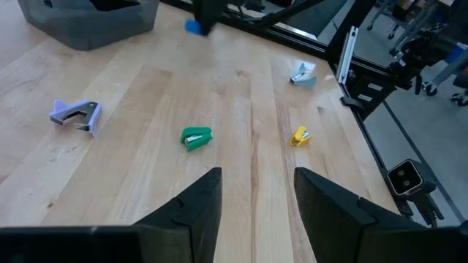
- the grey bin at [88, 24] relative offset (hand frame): 22.7 centimeters left; 8.9 centimeters up; 28.1 centimeters forward
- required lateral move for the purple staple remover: left
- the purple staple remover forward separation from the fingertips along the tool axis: 16.9 centimeters
